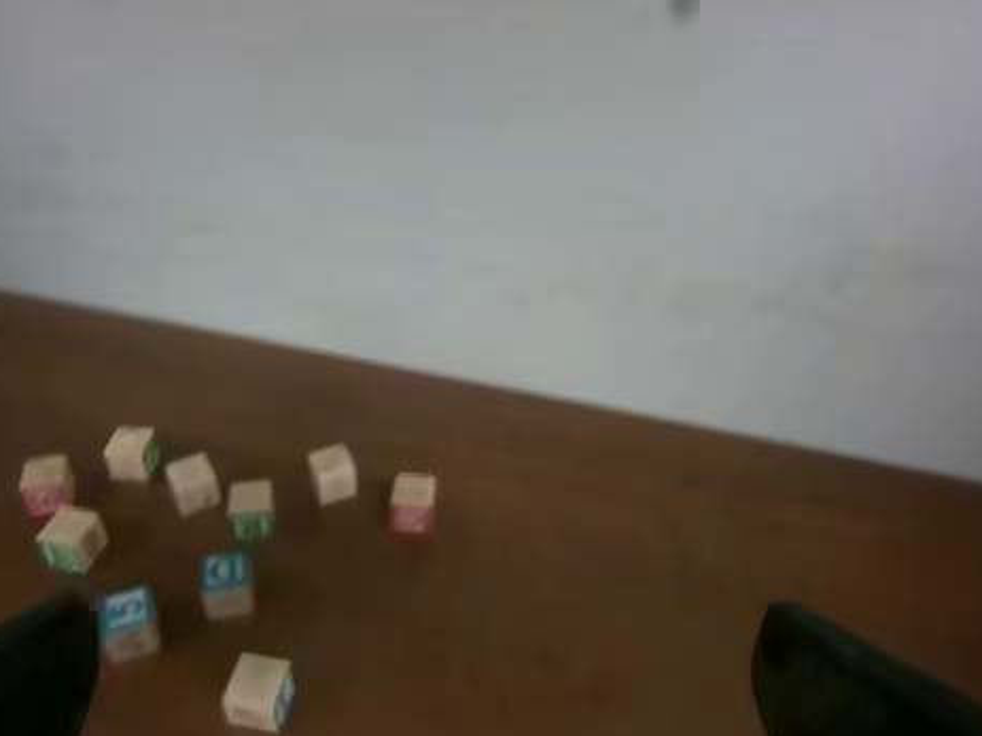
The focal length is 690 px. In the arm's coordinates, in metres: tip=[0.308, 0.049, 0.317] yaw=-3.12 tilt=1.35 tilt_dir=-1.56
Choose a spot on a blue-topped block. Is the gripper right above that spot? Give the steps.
Blue-topped block: pixel (223, 565)
Spot straight below the gripper: below the image
Offset right in the image ≈ -0.124 m
Offset up in the image ≈ 0.234 m
Image right, in the arm's axes = (cos(yaw), sin(yaw)) = (cos(-3.12), sin(-3.12)) = (-1.000, -0.022)
Image up, in the arm's axes = (-sin(yaw), cos(yaw)) = (0.022, -1.000)
Move = offset right × image right + offset up × image up = -0.124 × (-1.000, -0.022) + 0.234 × (0.022, -1.000) = (0.129, -0.231) m
Target = tip + move = (0.308, 0.049) + (0.129, -0.231) = (0.437, -0.182) m
Distance to move = √(0.129² + (-0.231)²) = 0.265 m
Lined up (within 0.02 m)? 0.265 ≥ 0.02, so no
